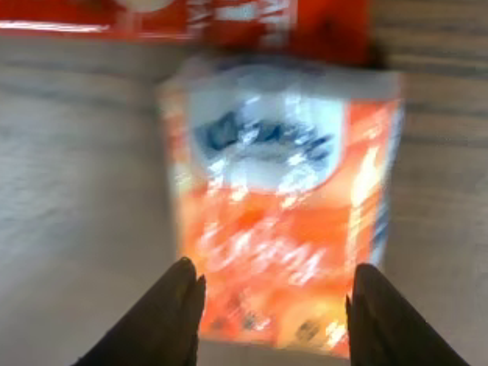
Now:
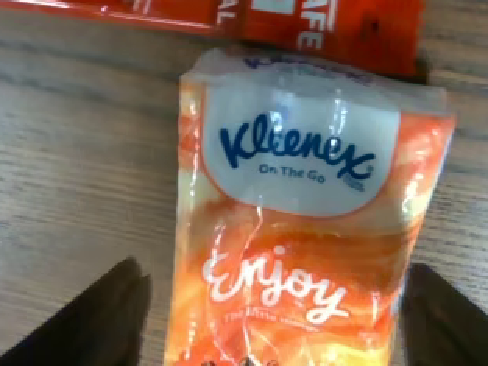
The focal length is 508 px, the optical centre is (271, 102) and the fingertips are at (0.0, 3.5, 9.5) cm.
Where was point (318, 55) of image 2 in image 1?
[281, 53]
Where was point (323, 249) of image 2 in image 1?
[297, 221]
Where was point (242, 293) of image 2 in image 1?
[234, 263]
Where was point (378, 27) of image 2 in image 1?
[331, 23]
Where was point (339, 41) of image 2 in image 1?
[299, 38]
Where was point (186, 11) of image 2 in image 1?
[164, 26]
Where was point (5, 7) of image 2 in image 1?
[17, 34]
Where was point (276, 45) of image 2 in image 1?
[246, 47]
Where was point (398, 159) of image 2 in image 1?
[350, 140]
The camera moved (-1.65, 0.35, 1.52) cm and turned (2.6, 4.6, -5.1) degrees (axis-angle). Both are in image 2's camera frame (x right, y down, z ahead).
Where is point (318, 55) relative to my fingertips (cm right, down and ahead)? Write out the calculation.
Match in image 1: (281, 53)
Lens distortion: small
Without the rotation = (281, 53) rotated by (-2.6, -4.6, 5.1) degrees = (244, 75)
Parallax in x = 244 - 318 = -74 px
Pixels from centre = 244 - 271 = -27 px
Depth = (focal length * move right - pixels from centre * move ahead) / parallax = (508 * (-1.65) - (-27) * 1.52) / (-74) = (-838.2 - (-41.04)) / (-74) = -797.16 / (-74) = 10.8 cm
Right of the camera = (x - centre x) * depth / focal length = (318 - 271) * 10.8 / 508 = 1.0 cm
Down from the camera = (y - centre y) * depth / focal length = (55 - 102) * 10.8 / 508 = -1.0 cm
From the fingertips = (right, down, depth) - fingertips = (1.0, -1.0, 10.8) - (0.0, 3.5, 9.5) = (1.0, -4.5, 1.3) cm
Between the fingers? no
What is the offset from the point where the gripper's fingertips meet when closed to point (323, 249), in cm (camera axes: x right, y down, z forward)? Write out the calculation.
Match in image 1: (297, 221)
Lens distortion: small
Without the rotation = (297, 221) rotated by (-2.6, -4.6, 5.1) degrees = (244, 246)
Parallax in x = 244 - 323 = -79 px
Pixels from centre = 244 - 271 = -27 px
Depth = (focal length * move right - pixels from centre * move ahead) / parallax = (508 * (-1.65) - (-27) * 1.52) / (-79) = (-838.2 - (-41.04)) / (-79) = -797.16 / (-79) = 10.1 cm
Right of the camera = (x - centre x) * depth / focal length = (323 - 271) * 10.1 / 508 = 1.0 cm
Down from the camera = (y - centre y) * depth / focal length = (249 - 102) * 10.1 / 508 = 2.9 cm
From the fingertips = (right, down, depth) - fingertips = (1.0, 2.9, 10.1) - (0.0, 3.5, 9.5) = (1.0, -0.6, 0.6) cm
Between the fingers? maybe
